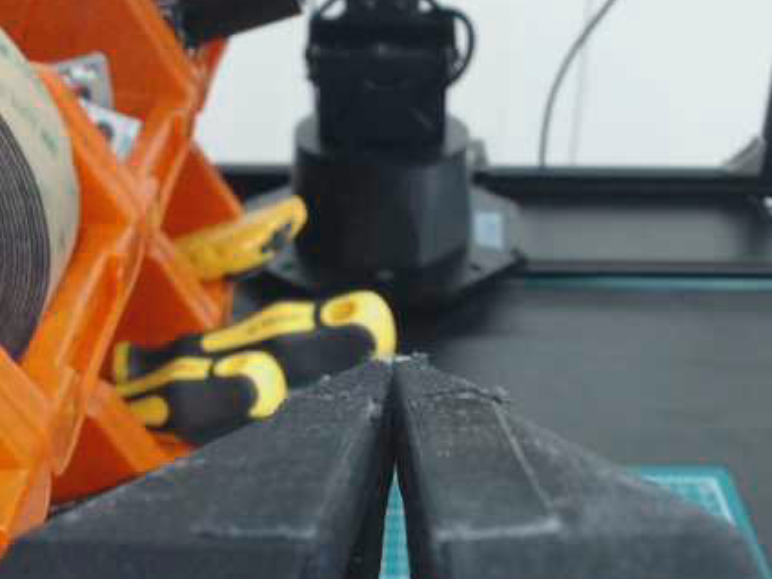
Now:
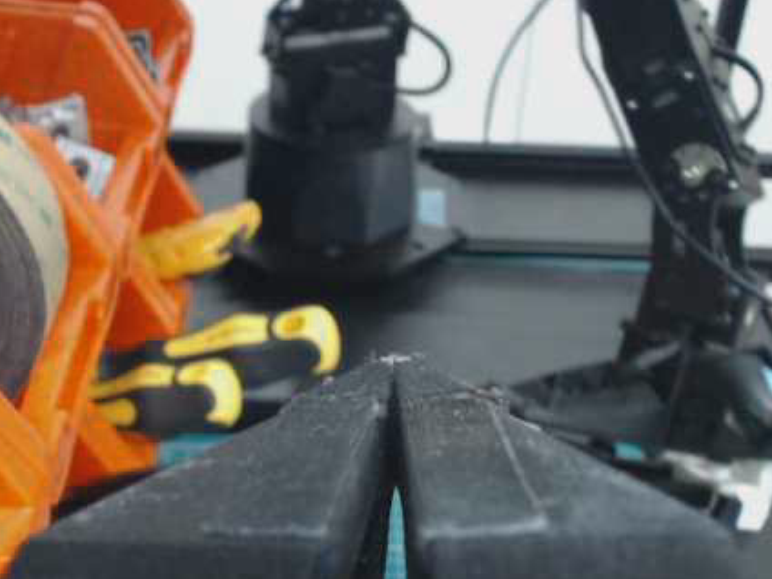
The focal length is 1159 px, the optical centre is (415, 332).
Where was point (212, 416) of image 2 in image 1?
[253, 411]
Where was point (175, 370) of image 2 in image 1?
[212, 363]
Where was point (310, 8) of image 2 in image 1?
[352, 16]
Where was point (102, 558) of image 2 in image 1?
on the gripper
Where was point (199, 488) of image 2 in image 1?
on the gripper
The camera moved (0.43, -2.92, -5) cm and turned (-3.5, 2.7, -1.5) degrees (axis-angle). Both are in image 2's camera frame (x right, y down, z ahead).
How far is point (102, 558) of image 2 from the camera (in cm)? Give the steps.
Same point in image 1: it moves with the camera, so can't triangulate
Depth ~ 5.7 cm
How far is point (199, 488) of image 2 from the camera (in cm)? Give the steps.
Same point in image 1: it moves with the camera, so can't triangulate
Depth ~ 7.0 cm
